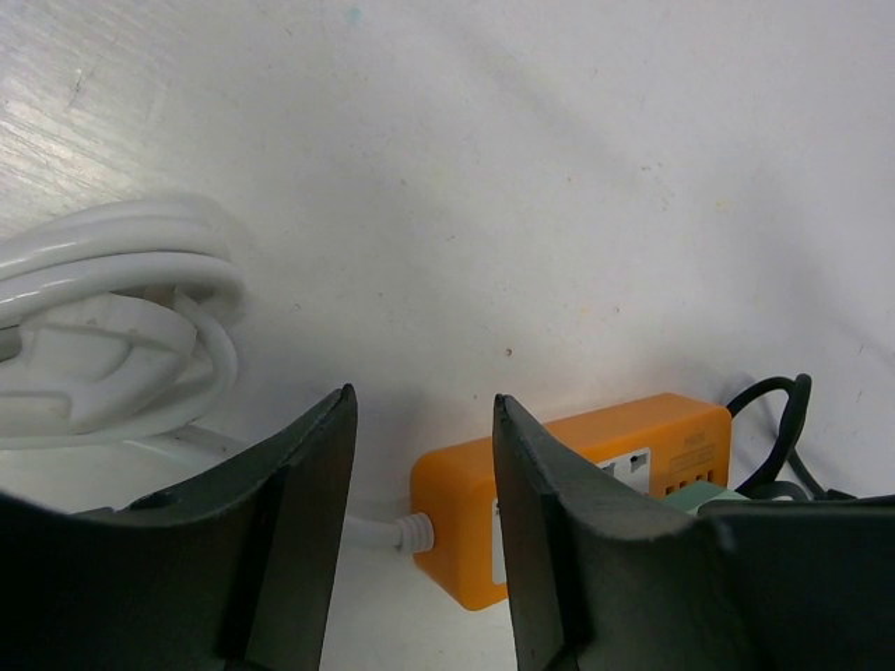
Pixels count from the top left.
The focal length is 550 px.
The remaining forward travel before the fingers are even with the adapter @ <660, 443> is 34 millimetres.
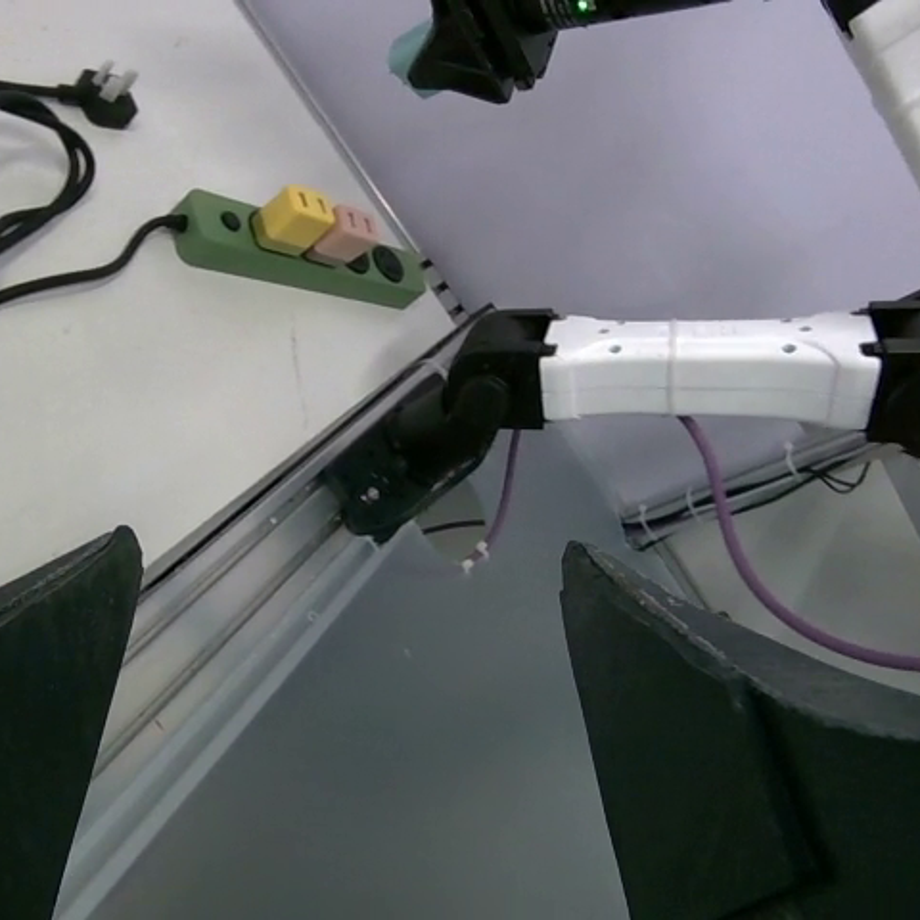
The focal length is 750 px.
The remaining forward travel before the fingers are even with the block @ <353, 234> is 403 millimetres.
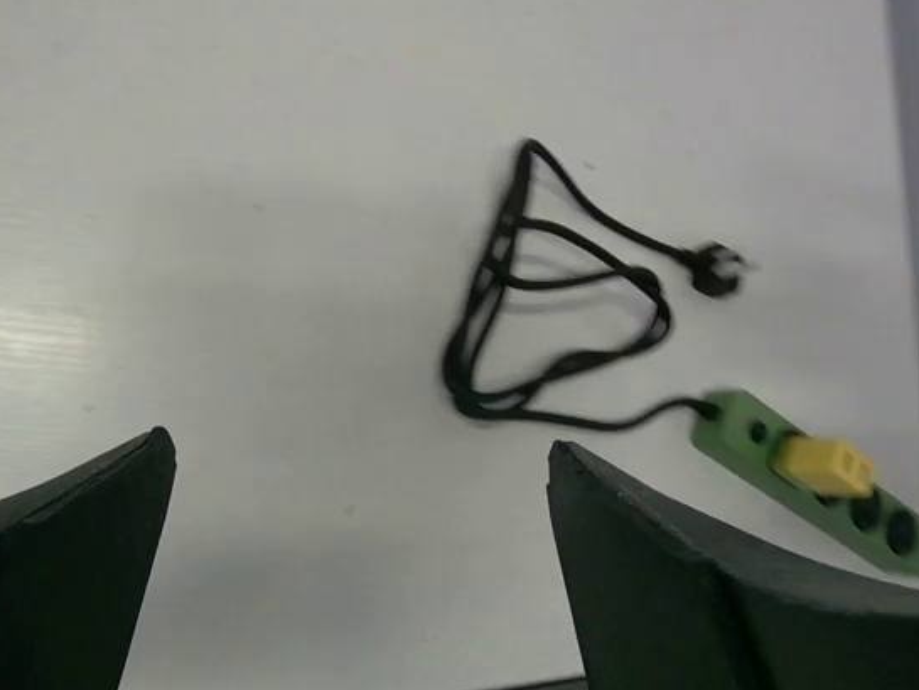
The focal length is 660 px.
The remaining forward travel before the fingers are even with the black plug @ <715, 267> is 291 millimetres.
